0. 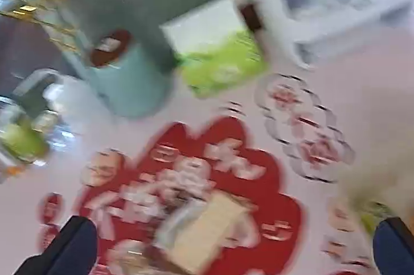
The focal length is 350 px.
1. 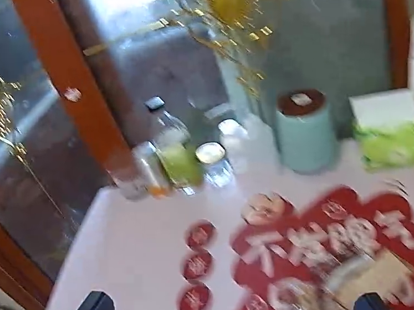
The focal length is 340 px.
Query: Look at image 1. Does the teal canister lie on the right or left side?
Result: Right
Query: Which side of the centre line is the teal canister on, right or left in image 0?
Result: Left
